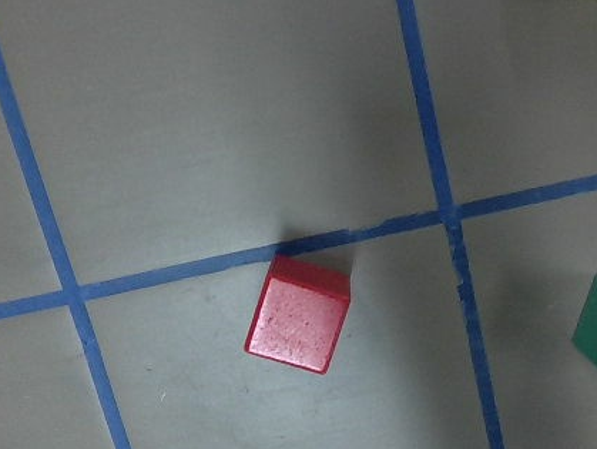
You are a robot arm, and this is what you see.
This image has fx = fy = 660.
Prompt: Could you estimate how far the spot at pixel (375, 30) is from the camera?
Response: 38.4 cm

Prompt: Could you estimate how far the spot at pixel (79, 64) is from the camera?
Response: 39.5 cm

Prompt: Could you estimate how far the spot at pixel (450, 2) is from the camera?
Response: 37.9 cm

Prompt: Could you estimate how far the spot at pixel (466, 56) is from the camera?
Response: 38.3 cm

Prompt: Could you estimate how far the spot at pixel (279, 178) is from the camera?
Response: 40.1 cm

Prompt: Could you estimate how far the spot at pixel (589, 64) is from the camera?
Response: 38.1 cm

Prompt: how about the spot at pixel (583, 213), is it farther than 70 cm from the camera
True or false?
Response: false

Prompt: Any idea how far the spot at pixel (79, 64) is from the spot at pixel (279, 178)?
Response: 13.1 cm

